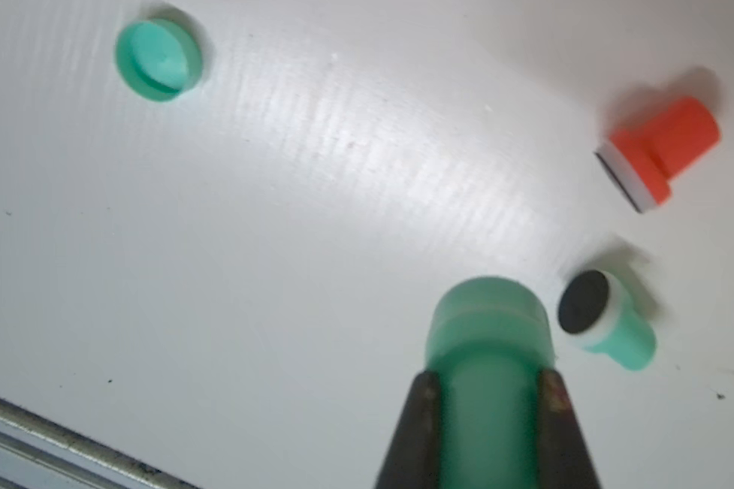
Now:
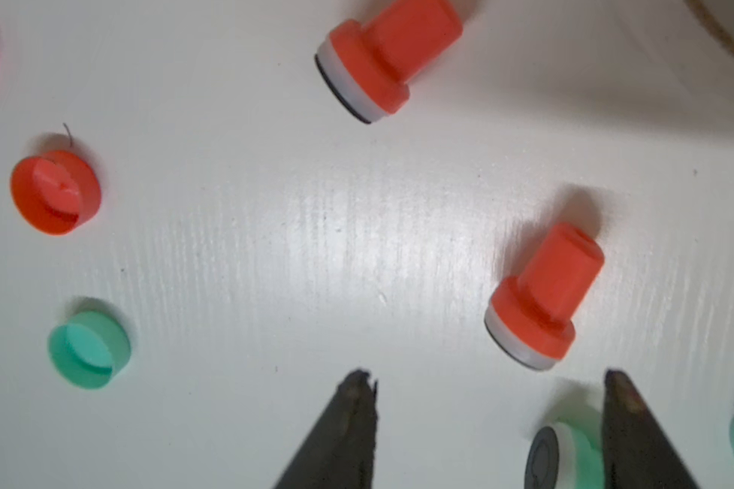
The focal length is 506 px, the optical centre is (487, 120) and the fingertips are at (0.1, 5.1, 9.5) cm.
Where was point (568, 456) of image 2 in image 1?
[616, 298]
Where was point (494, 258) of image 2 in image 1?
[605, 106]
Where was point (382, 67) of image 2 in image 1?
out of view
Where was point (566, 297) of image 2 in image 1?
[680, 157]
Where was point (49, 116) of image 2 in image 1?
out of view
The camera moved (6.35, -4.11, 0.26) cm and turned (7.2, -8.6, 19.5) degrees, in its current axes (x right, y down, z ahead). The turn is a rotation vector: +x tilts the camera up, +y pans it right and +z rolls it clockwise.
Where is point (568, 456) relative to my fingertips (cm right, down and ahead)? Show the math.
Same point in image 1: (616, 298)
Lens distortion: small
Without the rotation = (616, 298) rotated by (-7.2, 8.6, -19.5) degrees = (779, 311)
Parallax in x = 779 − 568 = 211 px
Pixels from centre = 779 − 487 = 292 px
Depth = (focal length × move right − pixels from centre × move ahead) ÷ parallax = (506 × 6.35 − 292 × 0.26) ÷ 211 = (3213.1 − 75.92) ÷ 211 = 3137.18 ÷ 211 = 14.9 cm
Right of the camera ≈ 2.4 cm
Down from the camera ≈ 9.3 cm
From the fingertips = (right, down, depth) − fingertips = (2.4, 9.3, 14.9) − (0.1, 5.1, 9.5) = (2.3, 4.2, 5.4) cm
Would closing now pinch that exact spot? no
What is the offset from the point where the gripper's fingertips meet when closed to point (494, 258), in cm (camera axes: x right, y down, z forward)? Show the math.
Same point in image 1: (605, 106)
Lens distortion: small
Without the rotation = (605, 106) rotated by (-7.2, 8.6, -19.5) degrees = (686, 116)
Parallax in x = 686 − 494 = 192 px
Pixels from centre = 686 − 487 = 199 px
Depth = (focal length × move right − pixels from centre × move ahead) ÷ parallax = (506 × 6.35 − 199 × 0.26) ÷ 192 = (3213.1 − 51.74) ÷ 192 = 3161.36 ÷ 192 = 16.5 cm
Right of the camera ≈ 0.2 cm
Down from the camera ≈ 4.2 cm
From the fingertips = (right, down, depth) − fingertips = (0.2, 4.2, 16.5) − (0.1, 5.1, 9.5) = (0.1, -0.9, 7.0) cm
Would closing now pinch that exact spot? no
